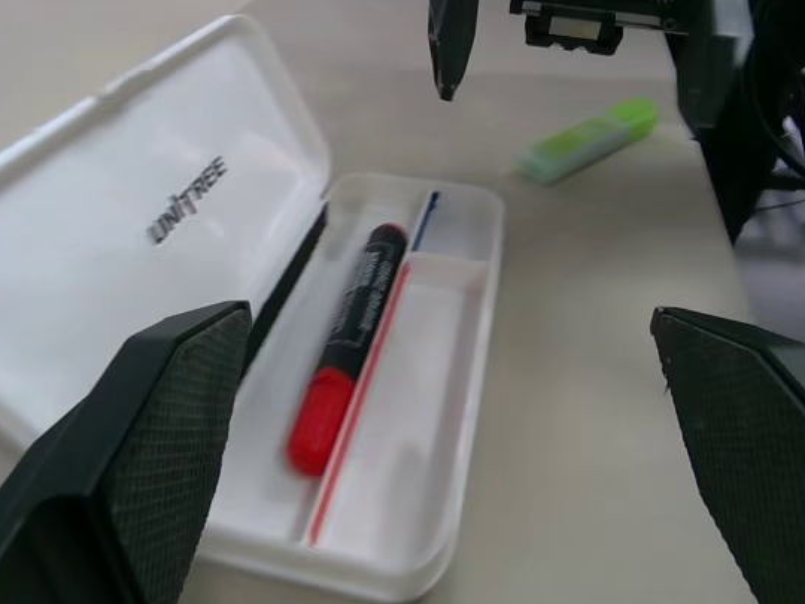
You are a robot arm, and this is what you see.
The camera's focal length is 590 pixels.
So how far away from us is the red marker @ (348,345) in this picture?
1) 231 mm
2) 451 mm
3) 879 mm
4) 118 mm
1)
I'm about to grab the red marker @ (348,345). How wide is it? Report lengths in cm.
1.8 cm
